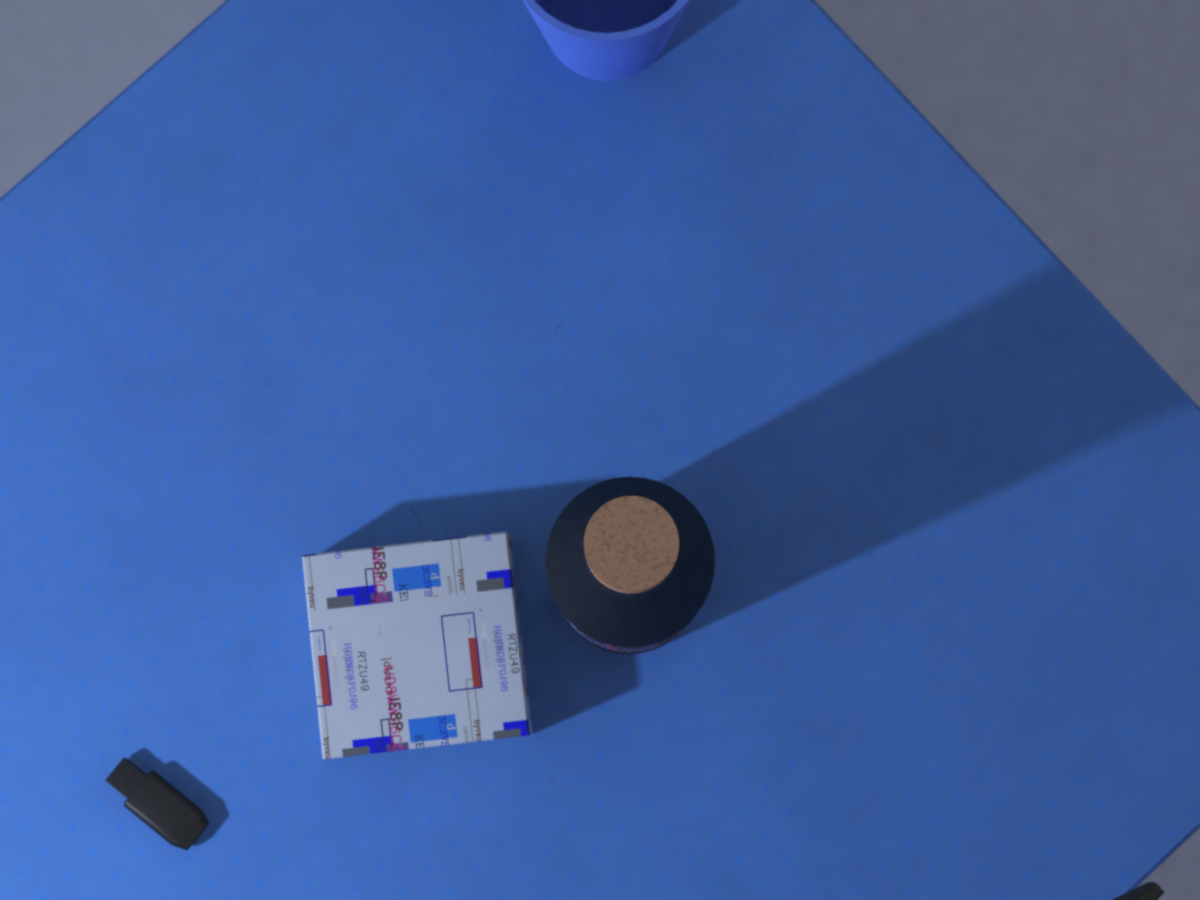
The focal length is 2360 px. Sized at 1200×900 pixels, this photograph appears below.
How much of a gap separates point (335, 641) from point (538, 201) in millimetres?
203

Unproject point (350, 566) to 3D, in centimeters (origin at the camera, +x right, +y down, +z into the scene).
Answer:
(-10.0, 4.7, 94.6)

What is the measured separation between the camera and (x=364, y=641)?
0.943 metres

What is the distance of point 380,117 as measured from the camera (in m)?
0.993

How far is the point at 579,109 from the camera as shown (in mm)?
993

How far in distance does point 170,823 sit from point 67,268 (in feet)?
0.769

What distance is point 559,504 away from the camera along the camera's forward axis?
975 mm

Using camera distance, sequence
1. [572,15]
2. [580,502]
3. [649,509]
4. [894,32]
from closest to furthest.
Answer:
[649,509] < [580,502] < [572,15] < [894,32]

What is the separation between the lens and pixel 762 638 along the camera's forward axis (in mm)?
969

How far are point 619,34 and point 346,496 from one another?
0.225m

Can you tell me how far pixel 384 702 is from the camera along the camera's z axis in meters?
0.940

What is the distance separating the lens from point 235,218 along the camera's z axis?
98.9 cm

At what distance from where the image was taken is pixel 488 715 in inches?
36.99

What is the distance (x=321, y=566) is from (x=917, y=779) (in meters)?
0.257

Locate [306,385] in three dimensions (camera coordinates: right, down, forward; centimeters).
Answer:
(-12.2, -2.7, 98.2)

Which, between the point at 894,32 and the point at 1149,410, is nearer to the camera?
the point at 1149,410

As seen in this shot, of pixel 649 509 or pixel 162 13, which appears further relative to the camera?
pixel 162 13

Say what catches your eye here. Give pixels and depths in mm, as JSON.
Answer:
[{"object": "box", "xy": [416, 645], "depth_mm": 943}, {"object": "USB stick", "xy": [159, 804], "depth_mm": 956}]
